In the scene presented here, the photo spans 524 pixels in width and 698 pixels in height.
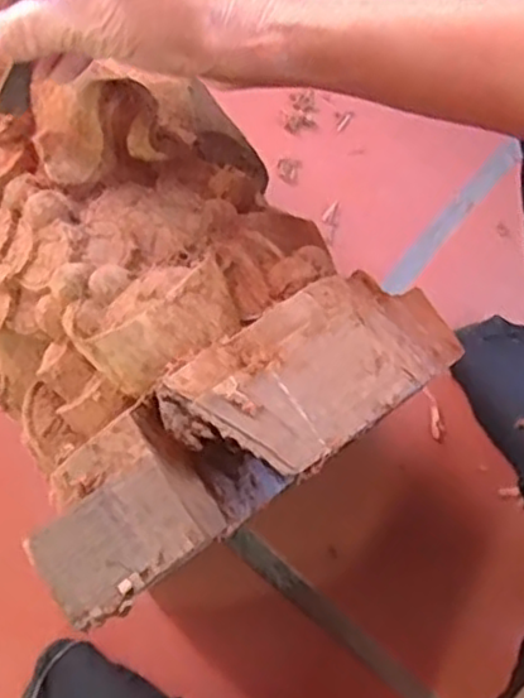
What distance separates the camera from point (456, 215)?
0.682 metres

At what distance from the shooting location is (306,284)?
38.3 centimetres

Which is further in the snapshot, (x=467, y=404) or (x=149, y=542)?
(x=467, y=404)

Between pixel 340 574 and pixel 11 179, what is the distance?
0.380m

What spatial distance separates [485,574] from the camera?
0.623m

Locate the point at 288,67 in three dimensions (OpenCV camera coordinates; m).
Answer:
(0.011, -0.114, 0.331)

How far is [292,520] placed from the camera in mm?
628

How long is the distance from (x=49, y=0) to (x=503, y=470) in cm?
47.0

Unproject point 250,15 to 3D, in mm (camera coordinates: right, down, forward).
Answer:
(-5, -132, 323)

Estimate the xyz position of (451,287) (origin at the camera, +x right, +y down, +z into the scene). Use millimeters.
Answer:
(157, -52, 691)

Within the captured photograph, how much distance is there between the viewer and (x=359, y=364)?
1.158 feet

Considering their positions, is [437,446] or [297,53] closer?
[297,53]

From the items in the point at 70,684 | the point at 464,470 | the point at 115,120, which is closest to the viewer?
the point at 115,120

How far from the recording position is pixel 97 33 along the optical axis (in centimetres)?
32.6

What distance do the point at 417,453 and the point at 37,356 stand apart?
33.9 centimetres

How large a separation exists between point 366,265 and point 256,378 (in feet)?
1.193

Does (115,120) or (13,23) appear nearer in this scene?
(13,23)

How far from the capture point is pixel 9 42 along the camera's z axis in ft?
1.121

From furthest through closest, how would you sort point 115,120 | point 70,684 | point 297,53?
point 70,684
point 115,120
point 297,53

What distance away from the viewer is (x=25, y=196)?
1.326ft

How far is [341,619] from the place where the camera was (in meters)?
0.615

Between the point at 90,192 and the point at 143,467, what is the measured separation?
15.6 centimetres

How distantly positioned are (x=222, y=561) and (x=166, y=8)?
0.422m
